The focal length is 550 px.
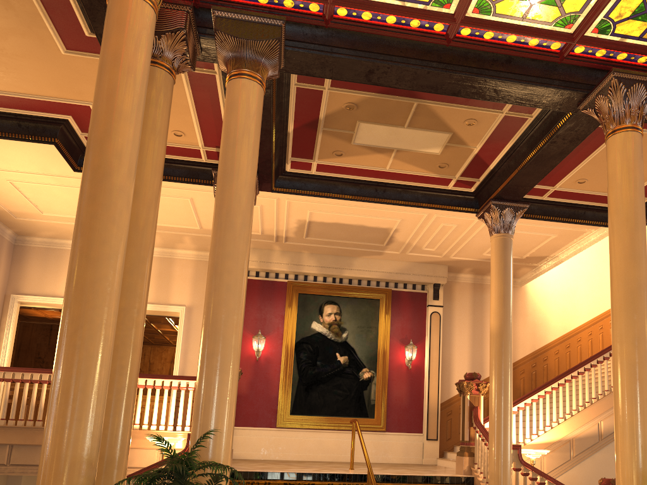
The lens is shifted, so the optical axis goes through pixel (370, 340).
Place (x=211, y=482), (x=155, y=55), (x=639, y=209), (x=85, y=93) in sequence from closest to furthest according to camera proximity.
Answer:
1. (x=211, y=482)
2. (x=155, y=55)
3. (x=639, y=209)
4. (x=85, y=93)

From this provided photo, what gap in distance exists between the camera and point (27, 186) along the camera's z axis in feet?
32.3

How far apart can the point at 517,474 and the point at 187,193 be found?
7433 millimetres

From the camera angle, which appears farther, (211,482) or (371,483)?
(371,483)

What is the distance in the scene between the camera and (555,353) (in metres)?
14.2

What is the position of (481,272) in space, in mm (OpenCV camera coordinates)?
(2889, -1719, 13912)

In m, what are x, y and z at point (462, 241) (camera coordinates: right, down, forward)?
(2.03, -2.12, 11.80)

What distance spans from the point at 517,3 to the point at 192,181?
17.6 ft

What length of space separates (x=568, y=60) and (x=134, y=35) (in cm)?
431

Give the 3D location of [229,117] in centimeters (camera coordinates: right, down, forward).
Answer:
(-128, -203, 500)

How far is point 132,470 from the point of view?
8583 millimetres

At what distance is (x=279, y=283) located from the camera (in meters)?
13.1

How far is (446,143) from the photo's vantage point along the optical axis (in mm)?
7671

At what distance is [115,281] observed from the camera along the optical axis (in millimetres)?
3870

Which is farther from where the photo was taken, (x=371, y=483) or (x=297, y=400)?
(x=297, y=400)

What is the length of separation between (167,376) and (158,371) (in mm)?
9417

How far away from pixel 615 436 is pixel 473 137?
443 cm

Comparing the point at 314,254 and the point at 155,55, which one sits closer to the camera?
the point at 155,55

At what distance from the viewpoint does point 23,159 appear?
8.83m

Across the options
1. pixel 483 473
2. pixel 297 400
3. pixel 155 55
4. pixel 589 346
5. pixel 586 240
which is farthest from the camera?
pixel 589 346

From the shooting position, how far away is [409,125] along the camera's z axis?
7.28m

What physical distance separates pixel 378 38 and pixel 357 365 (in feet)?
27.2

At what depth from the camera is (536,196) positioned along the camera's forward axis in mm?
9231
